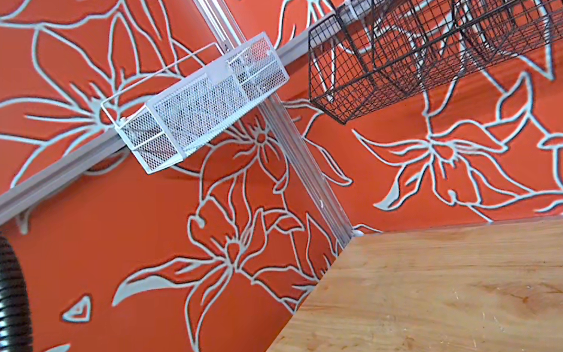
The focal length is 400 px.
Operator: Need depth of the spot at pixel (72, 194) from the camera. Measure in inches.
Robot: About 25.3 in.
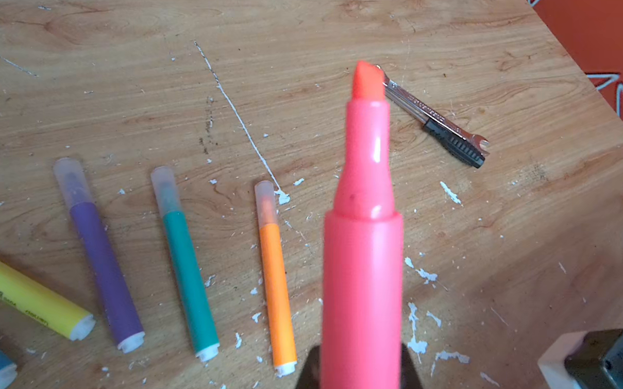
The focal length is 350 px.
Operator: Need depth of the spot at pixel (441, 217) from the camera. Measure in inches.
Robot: About 13.2 in.
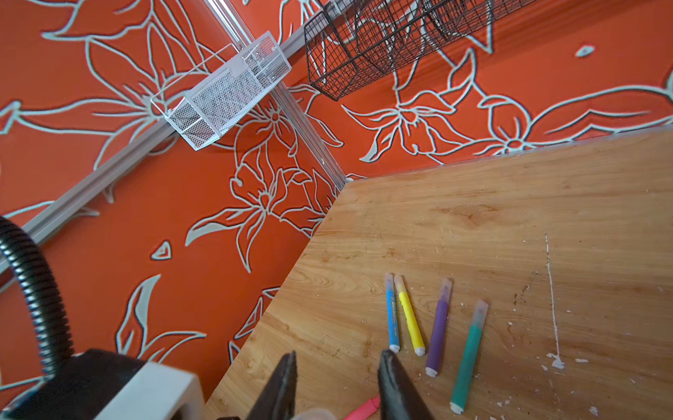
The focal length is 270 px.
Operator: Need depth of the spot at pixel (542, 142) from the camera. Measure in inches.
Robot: About 20.6 in.
